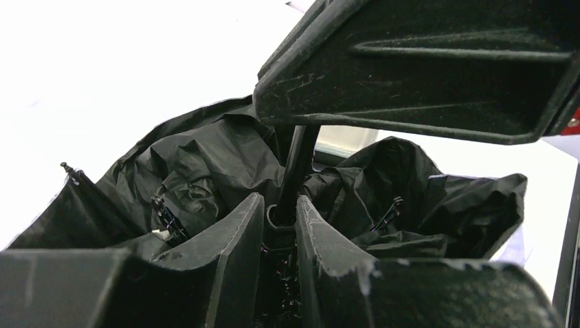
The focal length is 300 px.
(1) is pixel (295, 171) nearer to camera compared to pixel (213, 42)
Answer in JSON.
Solution: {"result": true}
(2) is the collar at (277, 217) more distant from the lens than pixel (249, 269)
Answer in JSON.
Solution: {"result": true}
(3) Out of the shaft at (298, 160) and pixel (150, 75), which is closer in? Answer in JSON.
Solution: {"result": "shaft at (298, 160)"}
(4) Am I right that pixel (392, 106) is closer to the camera than pixel (56, 225), or not? Answer in JSON.
Solution: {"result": true}
(5) Estimate the camera's range to pixel (513, 19). Measure in cm. Answer in JSON.
Solution: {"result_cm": 6.5}
(6) Distance, the collar at (277, 217) to pixel (249, 269)? Measure in cm. Answer in JSON.
Solution: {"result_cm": 4.5}
